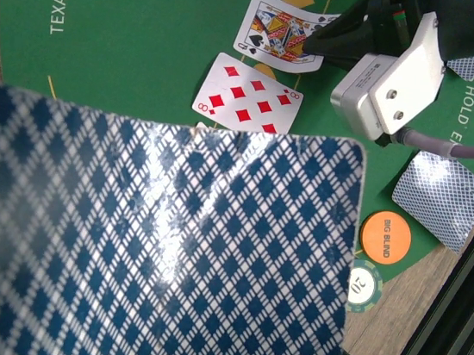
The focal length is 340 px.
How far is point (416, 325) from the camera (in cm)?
31.5
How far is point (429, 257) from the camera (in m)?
0.32
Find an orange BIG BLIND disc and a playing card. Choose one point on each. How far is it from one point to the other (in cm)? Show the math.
Orange BIG BLIND disc: pixel (385, 237), depth ≈ 30.6 cm
Playing card: pixel (238, 96), depth ≈ 29.2 cm
Offset in the image plane ≈ 18.4 cm
Depth offset = 30.6 - 29.2 = 1.4 cm
Straight-line distance = sqrt(offset in the image plane^2 + depth offset^2) = sqrt(18.4^2 + 1.4^2) = 18.5 cm
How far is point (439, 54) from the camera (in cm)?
21.8
